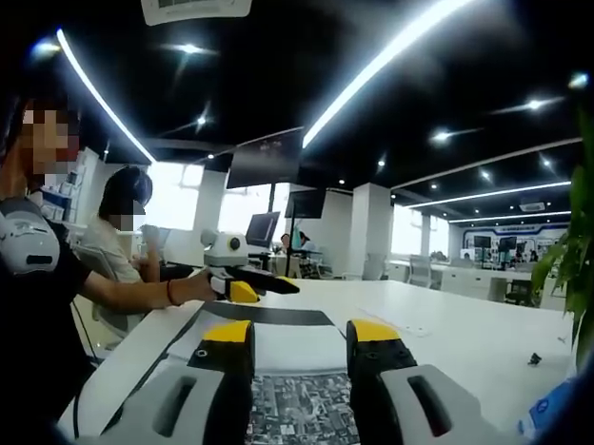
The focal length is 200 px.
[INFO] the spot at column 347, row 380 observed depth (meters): 0.201
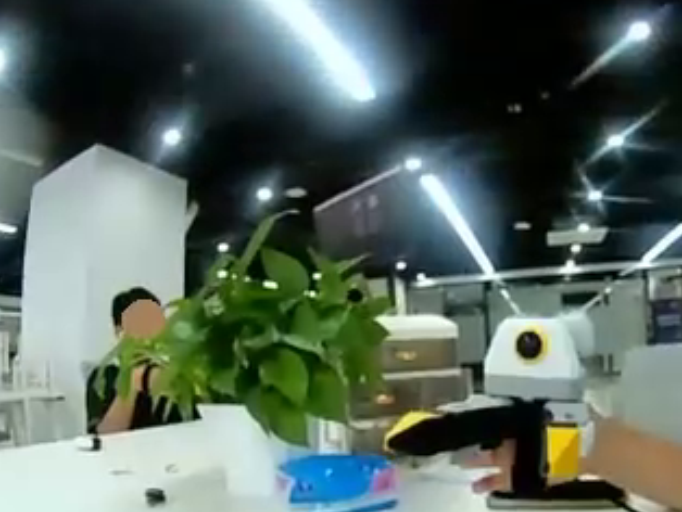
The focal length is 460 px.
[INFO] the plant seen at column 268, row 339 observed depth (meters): 0.483
